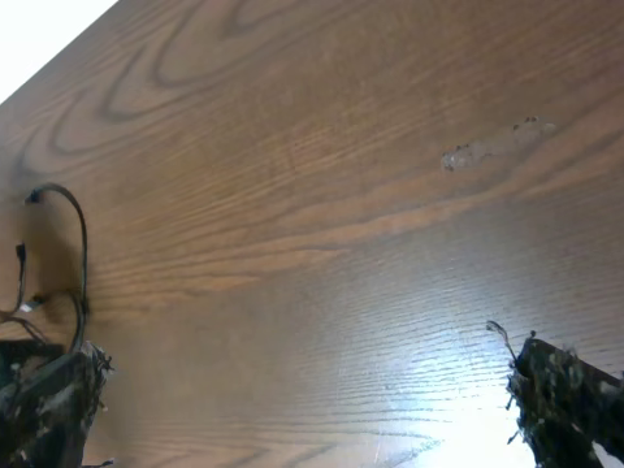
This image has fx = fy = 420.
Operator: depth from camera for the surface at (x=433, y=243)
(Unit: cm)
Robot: 35.4 centimeters
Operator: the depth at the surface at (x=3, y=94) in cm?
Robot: 56.3 centimeters
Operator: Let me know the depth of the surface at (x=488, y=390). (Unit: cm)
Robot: 35.1 centimeters
